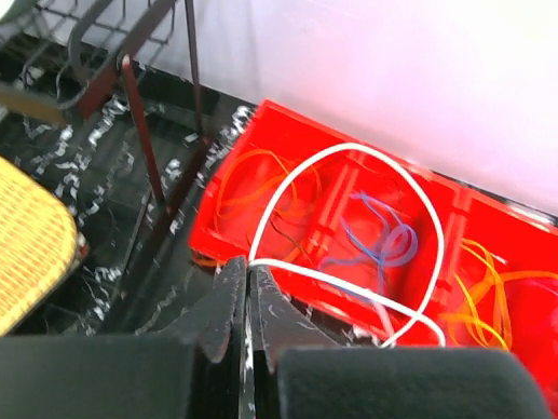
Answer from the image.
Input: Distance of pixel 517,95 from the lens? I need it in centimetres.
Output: Pixel 517,95 sits 44 centimetres from the camera.
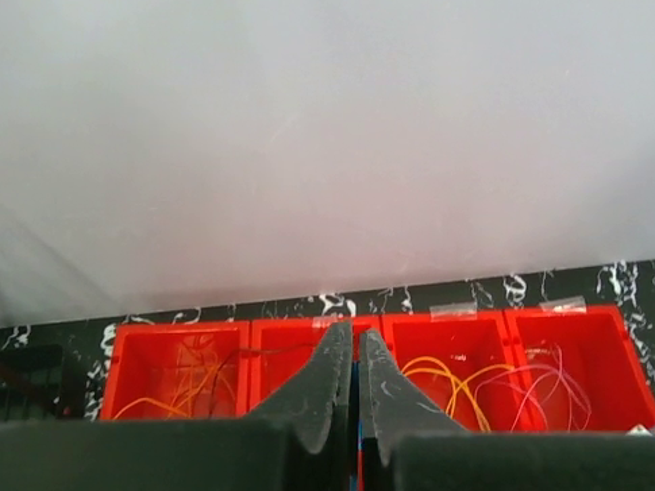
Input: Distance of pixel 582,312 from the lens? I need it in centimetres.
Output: Pixel 582,312 sits 50 centimetres from the camera.
